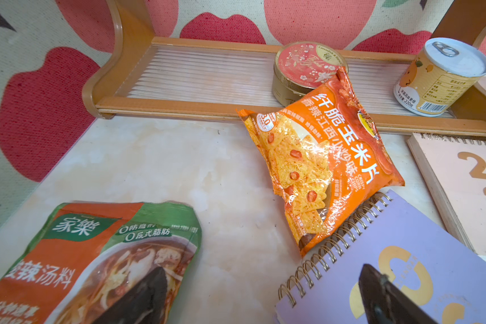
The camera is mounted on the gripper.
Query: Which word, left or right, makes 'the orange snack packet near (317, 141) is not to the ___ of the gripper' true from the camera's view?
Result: left
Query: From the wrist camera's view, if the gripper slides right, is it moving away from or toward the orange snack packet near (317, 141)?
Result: toward
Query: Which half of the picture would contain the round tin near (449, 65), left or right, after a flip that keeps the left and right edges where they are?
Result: right
